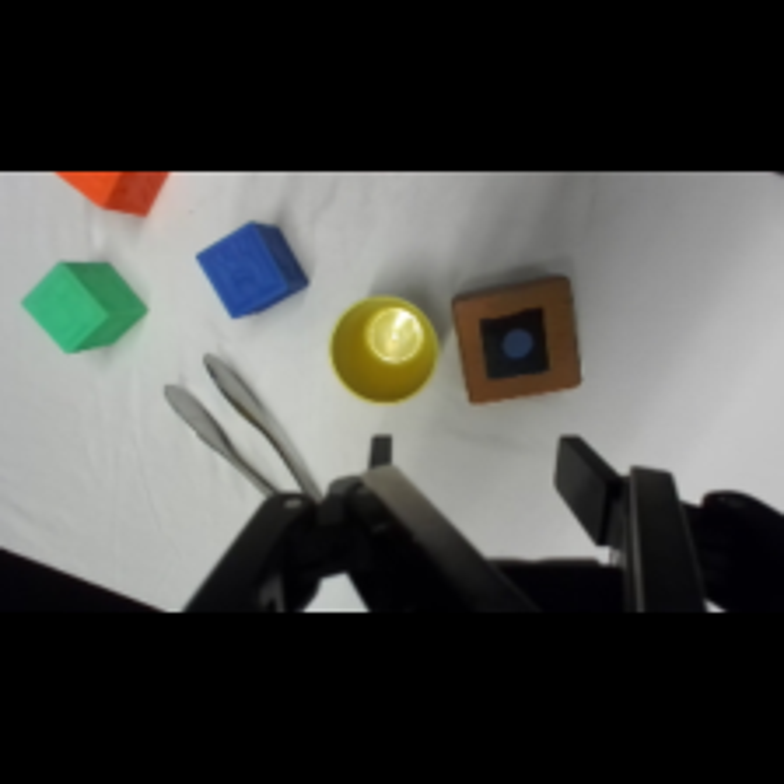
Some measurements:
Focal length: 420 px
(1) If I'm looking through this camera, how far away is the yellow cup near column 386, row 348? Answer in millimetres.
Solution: 377 millimetres
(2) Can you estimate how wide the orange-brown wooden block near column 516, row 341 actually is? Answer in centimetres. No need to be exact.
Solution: 8 centimetres
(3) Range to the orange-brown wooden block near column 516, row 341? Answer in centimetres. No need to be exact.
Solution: 33 centimetres
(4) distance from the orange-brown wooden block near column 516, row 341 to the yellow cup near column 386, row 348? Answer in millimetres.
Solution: 112 millimetres
